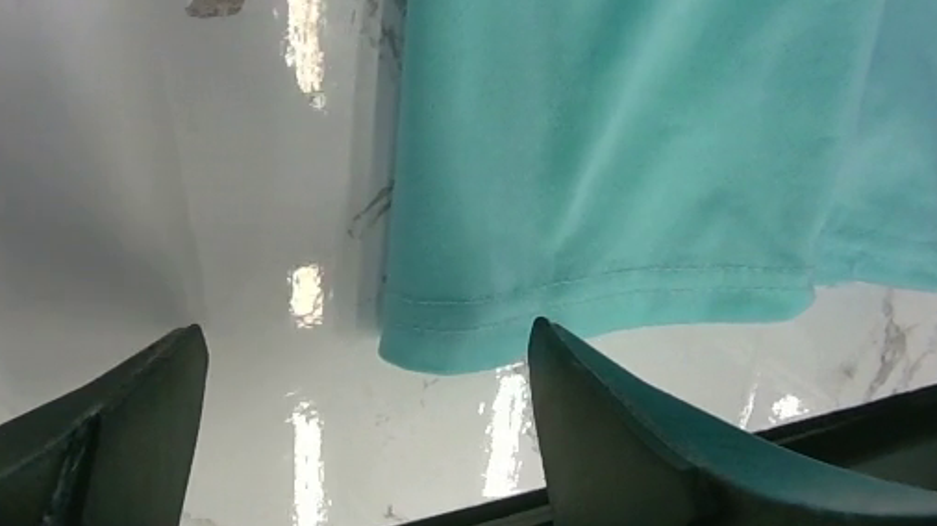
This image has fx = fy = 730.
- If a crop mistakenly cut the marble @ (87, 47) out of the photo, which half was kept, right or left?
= right
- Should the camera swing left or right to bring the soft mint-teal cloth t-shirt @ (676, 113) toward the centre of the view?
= right
